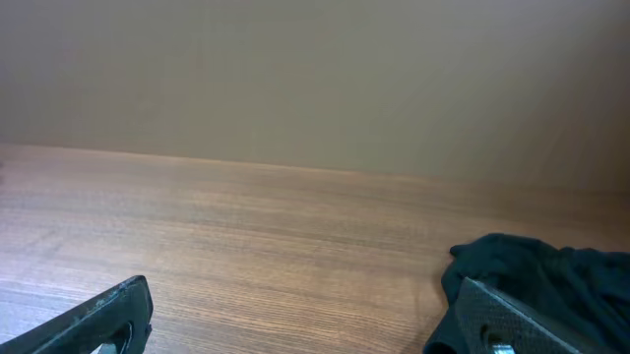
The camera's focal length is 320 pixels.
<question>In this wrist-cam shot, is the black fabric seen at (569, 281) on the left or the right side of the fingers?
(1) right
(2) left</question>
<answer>1</answer>
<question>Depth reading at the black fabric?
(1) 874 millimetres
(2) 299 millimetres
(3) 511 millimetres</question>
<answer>2</answer>
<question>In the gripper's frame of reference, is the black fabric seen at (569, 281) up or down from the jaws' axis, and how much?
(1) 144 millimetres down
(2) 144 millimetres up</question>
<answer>1</answer>
